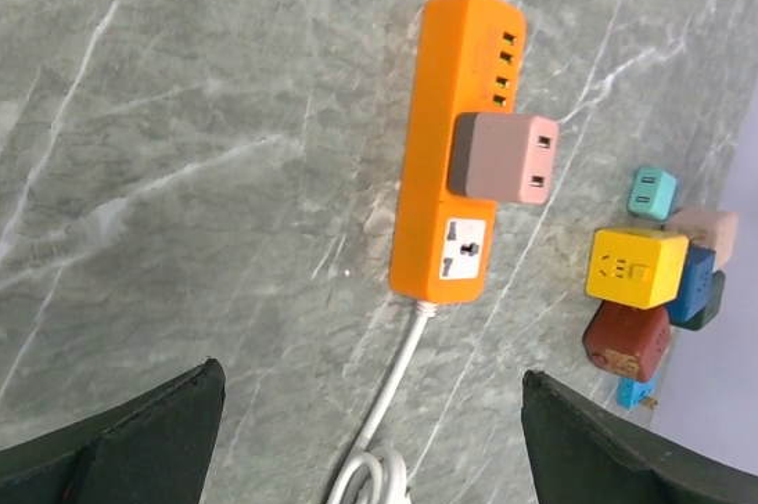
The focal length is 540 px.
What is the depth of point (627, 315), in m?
0.495
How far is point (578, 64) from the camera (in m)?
0.388
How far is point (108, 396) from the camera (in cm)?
21.9
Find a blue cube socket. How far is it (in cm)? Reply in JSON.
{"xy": [654, 187], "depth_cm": 48.9}
